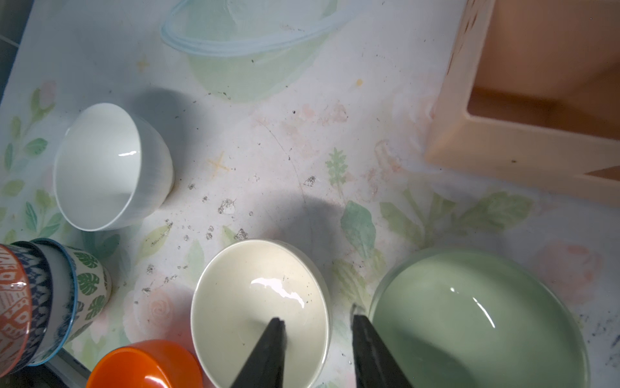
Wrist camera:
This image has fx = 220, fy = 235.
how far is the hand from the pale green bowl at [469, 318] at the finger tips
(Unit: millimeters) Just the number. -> 164
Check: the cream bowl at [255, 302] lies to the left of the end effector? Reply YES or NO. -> YES.
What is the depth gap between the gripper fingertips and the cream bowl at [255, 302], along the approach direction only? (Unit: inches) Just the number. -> 4
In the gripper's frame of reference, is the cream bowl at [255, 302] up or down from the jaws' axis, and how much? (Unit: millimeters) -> down by 100
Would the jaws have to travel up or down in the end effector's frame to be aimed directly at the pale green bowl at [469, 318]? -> down
